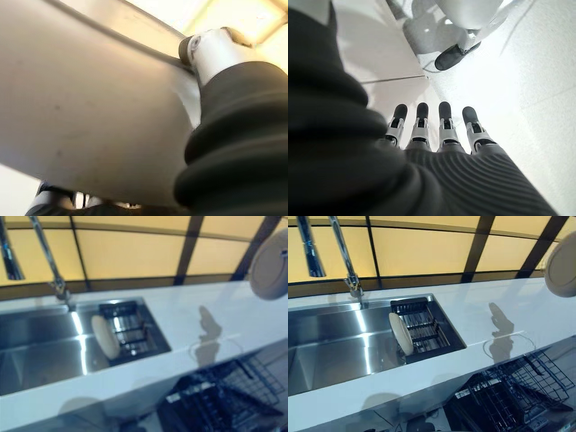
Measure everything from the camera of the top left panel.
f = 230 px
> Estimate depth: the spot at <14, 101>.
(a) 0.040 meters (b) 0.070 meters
b
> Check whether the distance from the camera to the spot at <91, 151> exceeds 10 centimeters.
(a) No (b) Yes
a
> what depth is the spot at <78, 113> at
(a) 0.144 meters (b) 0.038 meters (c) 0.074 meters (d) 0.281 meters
c
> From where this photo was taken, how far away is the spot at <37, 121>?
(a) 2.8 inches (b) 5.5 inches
a
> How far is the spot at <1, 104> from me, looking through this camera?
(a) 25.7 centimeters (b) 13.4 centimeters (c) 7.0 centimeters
c
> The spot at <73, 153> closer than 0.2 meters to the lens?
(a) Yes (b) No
a
